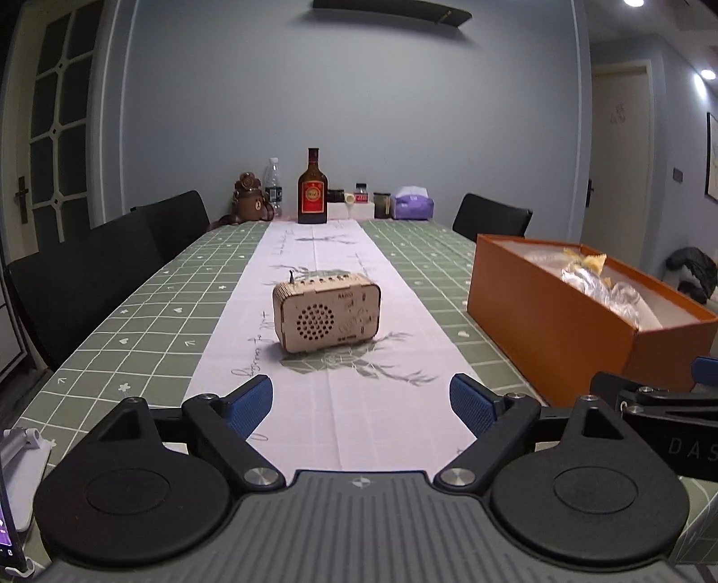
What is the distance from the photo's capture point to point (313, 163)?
100.9 cm

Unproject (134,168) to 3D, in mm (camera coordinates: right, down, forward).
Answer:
(-901, -519, 1028)

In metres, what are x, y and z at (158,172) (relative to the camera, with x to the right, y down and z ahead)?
(-0.789, -0.492, 1.057)

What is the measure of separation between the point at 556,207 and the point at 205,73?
1644 millimetres

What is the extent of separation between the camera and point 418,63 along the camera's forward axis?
1054 millimetres

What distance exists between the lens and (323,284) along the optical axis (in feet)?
1.181

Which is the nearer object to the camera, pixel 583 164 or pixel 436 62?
pixel 436 62

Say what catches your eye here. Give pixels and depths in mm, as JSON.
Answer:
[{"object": "purple tissue pack", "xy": [412, 206], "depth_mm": 1187}, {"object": "pale runner", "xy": [313, 403], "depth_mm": 290}]

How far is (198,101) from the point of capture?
0.982 m

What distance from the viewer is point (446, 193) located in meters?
1.285

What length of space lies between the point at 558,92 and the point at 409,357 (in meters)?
1.579

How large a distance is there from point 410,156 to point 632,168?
6.632ft

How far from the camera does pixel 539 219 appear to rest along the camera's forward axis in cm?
139.8

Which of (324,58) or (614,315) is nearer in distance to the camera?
(614,315)

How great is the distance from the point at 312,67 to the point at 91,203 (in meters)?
1.078

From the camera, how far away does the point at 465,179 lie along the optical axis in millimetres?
1272

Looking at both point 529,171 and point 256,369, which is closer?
point 256,369

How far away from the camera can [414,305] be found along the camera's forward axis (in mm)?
505
